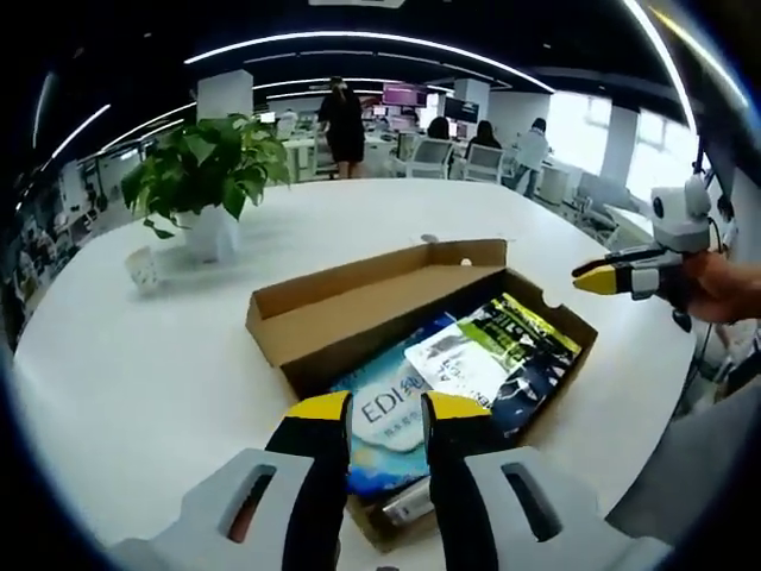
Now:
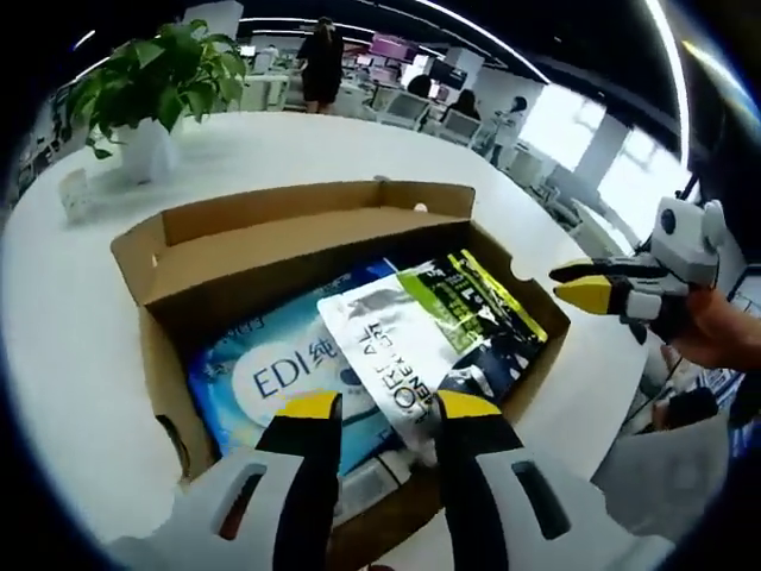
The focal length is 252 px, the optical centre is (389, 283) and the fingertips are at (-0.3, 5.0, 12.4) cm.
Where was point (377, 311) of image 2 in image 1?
[446, 351]
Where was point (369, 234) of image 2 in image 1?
[432, 296]
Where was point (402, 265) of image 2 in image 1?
[459, 316]
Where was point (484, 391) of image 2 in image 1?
[529, 397]
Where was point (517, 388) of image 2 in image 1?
[556, 392]
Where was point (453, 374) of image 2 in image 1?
[505, 387]
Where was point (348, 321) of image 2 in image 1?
[427, 361]
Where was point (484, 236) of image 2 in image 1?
[519, 278]
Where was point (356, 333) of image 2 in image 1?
[434, 368]
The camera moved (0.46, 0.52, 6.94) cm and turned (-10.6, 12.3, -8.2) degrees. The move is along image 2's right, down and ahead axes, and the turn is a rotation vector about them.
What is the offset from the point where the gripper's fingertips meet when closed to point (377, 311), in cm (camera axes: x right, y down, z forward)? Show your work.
Same point in image 1: (446, 351)
Lens distortion: small
Without the rotation = (446, 351) rotated by (10.6, -12.3, 8.2) degrees = (384, 305)
Shift in x = 384 - 377 = 7 px, too small to triangulate
Estimated depth: about 15.9 cm
Right of the camera = (x - centre x) * depth / focal length = (377 - 389) * 15.9 / 252 = -0.8 cm
Down from the camera = (y - centre y) * depth / focal length = (311 - 283) * 15.9 / 252 = 1.8 cm
From the fingertips = (right, down, depth) - fingertips = (-0.8, 1.8, 15.9) - (-0.3, 5.0, 12.4) = (-0.5, -3.2, 3.5) cm
If I closed now, would that point be between the fingertips? no
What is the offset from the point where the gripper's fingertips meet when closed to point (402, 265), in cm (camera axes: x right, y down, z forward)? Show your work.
Same point in image 1: (459, 316)
Lens distortion: small
Without the rotation = (459, 316) rotated by (10.6, -12.3, 8.2) degrees = (401, 274)
Shift in y = 274 - 265 = 9 px, too small to triangulate
Estimated depth: about 19.8 cm
Right of the camera = (x - centre x) * depth / focal length = (402 - 389) * 19.8 / 252 = 1.0 cm
Down from the camera = (y - centre y) * depth / focal length = (265 - 283) * 19.8 / 252 = -1.4 cm
From the fingertips = (right, down, depth) - fingertips = (1.0, -1.4, 19.8) - (-0.3, 5.0, 12.4) = (1.3, -6.4, 7.4) cm
If I closed now, would that point be between the fingertips? no
